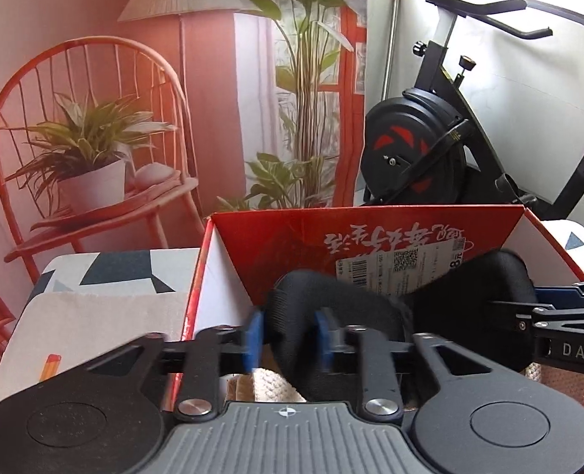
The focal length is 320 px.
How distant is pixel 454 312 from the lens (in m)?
0.21

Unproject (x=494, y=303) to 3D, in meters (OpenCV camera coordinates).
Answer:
(0.140, 0.045, 0.182)

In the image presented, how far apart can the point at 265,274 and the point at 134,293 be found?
7.54 inches

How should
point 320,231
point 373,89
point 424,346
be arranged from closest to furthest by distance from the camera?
point 424,346
point 320,231
point 373,89

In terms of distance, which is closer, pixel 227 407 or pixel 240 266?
pixel 227 407

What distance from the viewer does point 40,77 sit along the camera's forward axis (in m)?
0.36

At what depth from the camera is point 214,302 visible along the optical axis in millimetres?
207

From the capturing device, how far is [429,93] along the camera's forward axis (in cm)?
91.0

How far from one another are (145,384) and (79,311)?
35.1 cm

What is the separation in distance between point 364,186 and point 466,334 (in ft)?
4.08

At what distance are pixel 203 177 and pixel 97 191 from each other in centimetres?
24.3

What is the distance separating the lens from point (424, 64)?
868 millimetres

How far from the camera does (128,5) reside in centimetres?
39.1

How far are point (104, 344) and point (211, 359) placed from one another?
294mm

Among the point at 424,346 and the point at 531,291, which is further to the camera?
the point at 531,291

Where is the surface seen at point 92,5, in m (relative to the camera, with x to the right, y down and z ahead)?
(-0.344, -0.402, 0.351)

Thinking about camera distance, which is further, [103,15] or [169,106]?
[169,106]

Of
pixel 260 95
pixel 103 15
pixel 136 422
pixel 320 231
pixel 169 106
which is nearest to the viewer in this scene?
pixel 136 422

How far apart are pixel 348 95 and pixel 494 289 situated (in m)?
0.73

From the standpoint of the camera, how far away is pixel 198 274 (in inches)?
7.76

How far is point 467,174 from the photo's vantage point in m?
0.94

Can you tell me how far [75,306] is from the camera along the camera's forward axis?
33.1 centimetres

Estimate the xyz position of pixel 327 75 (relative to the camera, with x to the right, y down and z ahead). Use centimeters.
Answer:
(9.0, -40.6, 72.1)
